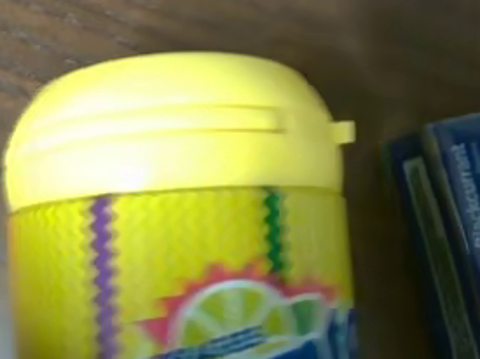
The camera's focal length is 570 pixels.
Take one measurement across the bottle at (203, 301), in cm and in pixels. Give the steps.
Real size ≈ 5.2 cm
Opposite edges: (14, 309), (351, 295)
Size in pixels = √((351 − 14)² + (309 − 295)²) = 337 px
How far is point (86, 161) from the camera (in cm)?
8.0
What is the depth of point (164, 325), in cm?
7.7
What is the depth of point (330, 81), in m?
0.134
